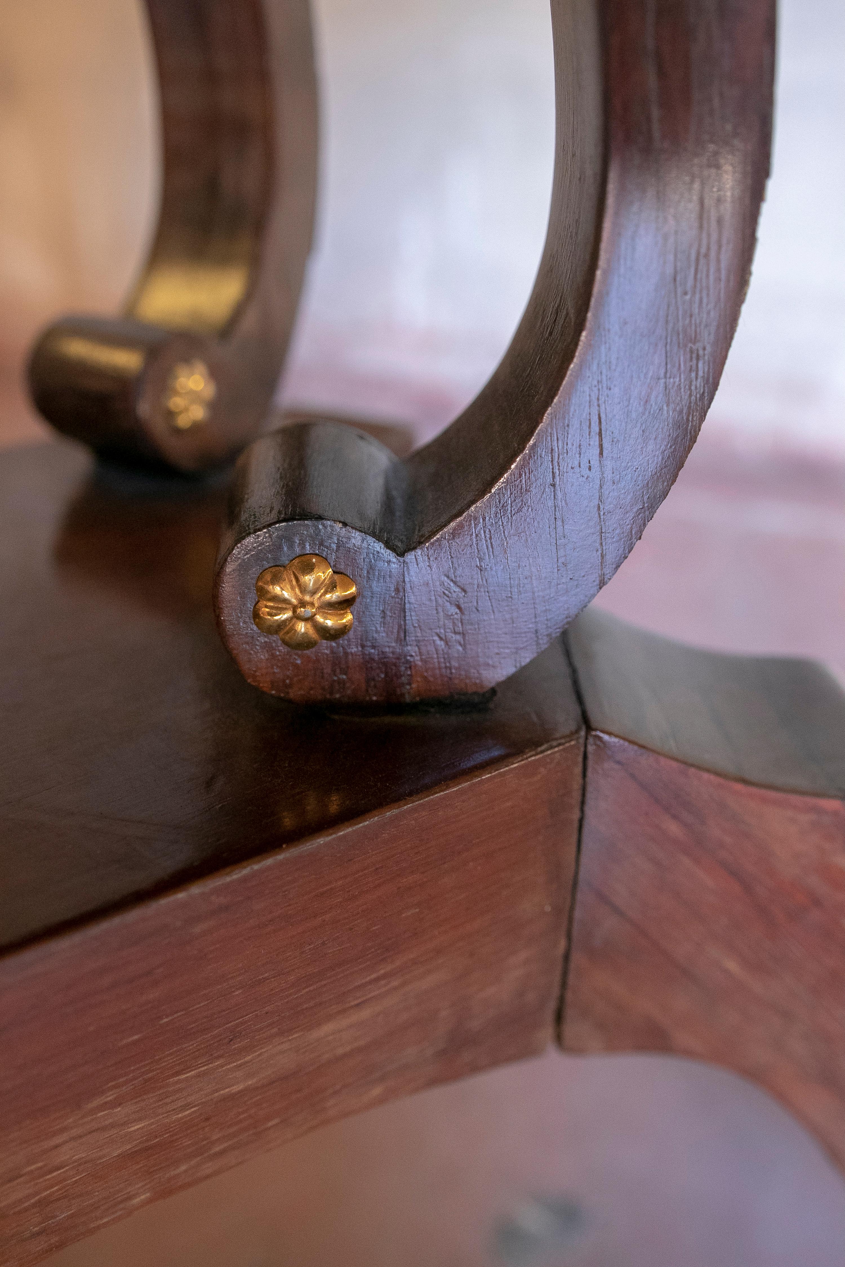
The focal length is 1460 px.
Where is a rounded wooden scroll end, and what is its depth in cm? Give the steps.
Location: (136, 393)
Endpoints: (32, 355), (247, 436)
Apparent size = √((247 − 32)² + (436 − 355)²) = 230 px
True size ≈ 5.9 cm
Distance = focal length × true size / apparent size = 1460 × 5.9 / 230 = 37.5 cm
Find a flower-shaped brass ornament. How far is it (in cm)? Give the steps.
Location: (304, 602)
Endpoints: (255, 604), (354, 601)
Apparent size = √((354 − 255)² + (604 − 601)²) = 99 px
True size ≈ 1.8 cm
Distance = focal length × true size / apparent size = 1460 × 1.8 / 99 = 26.5 cm
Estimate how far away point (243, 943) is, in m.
0.244
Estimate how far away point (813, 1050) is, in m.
0.294
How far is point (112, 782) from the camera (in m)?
0.256
